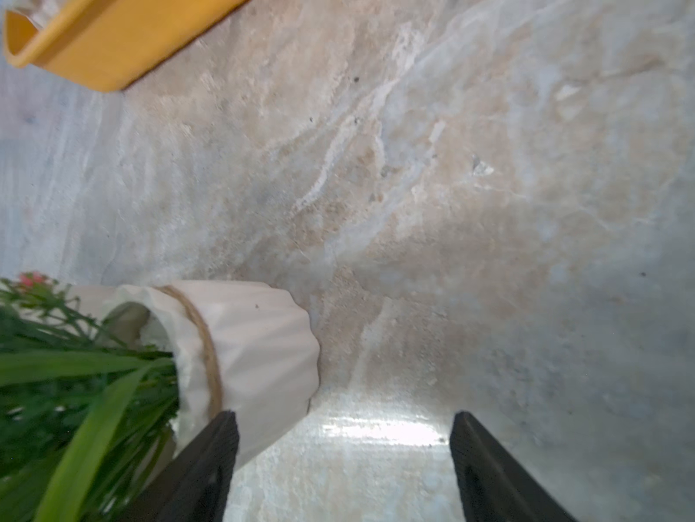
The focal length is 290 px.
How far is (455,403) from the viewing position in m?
0.156

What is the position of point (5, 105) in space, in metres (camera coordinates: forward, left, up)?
(0.476, 0.556, 0.236)

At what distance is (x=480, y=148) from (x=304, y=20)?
0.167 meters

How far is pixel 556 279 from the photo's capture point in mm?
142

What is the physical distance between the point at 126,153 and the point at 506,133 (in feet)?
1.169

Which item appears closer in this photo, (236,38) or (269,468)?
(269,468)

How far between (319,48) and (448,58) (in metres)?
0.096

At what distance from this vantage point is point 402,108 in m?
0.185

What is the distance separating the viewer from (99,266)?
310 millimetres

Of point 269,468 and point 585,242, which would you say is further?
point 269,468

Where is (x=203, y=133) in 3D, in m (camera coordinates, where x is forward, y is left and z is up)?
(0.260, 0.128, 0.105)

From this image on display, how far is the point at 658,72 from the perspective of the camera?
0.134m

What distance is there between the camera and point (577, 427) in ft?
0.437

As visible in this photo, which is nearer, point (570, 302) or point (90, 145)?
point (570, 302)

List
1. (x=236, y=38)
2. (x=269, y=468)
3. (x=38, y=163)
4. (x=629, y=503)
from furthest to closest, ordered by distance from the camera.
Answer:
(x=38, y=163)
(x=236, y=38)
(x=269, y=468)
(x=629, y=503)

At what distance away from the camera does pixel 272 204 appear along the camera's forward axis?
0.728ft

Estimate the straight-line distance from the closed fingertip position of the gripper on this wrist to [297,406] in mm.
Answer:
91

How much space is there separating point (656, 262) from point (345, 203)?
157 mm

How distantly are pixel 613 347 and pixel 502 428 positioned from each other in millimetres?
61

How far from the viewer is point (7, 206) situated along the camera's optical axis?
0.437 metres

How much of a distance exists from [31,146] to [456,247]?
1.941 feet

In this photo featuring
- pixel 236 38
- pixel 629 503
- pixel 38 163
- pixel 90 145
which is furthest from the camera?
pixel 38 163

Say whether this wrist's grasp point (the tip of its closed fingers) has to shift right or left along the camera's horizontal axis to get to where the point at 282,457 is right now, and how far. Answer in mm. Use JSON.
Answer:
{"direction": "left", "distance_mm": 45}

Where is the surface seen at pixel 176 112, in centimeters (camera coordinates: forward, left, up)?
(27.9, 16.3, 13.1)

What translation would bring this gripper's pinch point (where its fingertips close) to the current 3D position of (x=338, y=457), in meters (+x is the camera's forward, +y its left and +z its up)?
(0.084, 0.006, -0.062)

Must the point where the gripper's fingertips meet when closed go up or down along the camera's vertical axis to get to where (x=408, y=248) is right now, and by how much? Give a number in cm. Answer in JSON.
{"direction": "up", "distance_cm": 5.8}

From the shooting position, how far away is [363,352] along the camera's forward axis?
0.589 feet
